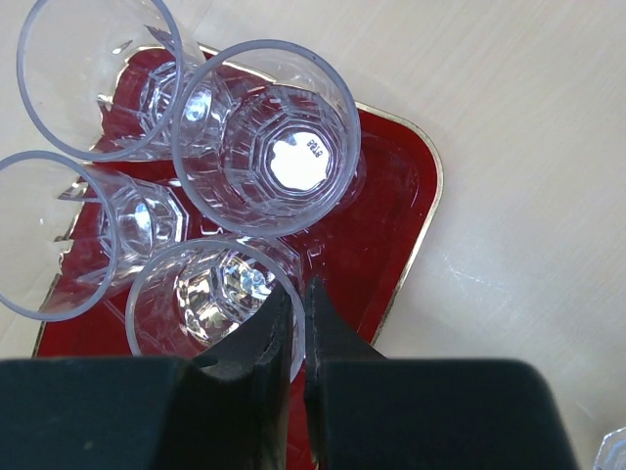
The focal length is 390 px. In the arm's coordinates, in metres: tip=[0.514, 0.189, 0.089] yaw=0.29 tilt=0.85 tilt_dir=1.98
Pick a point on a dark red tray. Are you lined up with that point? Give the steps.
Dark red tray: pixel (362, 249)
Going straight down, the gripper lands at: (319, 271)
Gap right in the image ≈ 0.022 m
Gap up in the image ≈ 0.011 m
Image right, in the arm's axes = (cos(yaw), sin(yaw)) = (cos(0.29), sin(0.29)) = (0.958, 0.286)
Image up, in the arm's axes = (-sin(yaw), cos(yaw)) = (-0.286, 0.958)
Move = gap right · image right + gap up · image up = 0.022 · (0.958, 0.286) + 0.011 · (-0.286, 0.958) = (0.018, 0.017) m
New position = tip + move = (0.514, 0.189) + (0.018, 0.017) = (0.532, 0.206) m
Length of the move = √(0.018² + 0.017²) = 0.025 m
Lined up (within 0.02 m)? 0.025 ≥ 0.02, so no
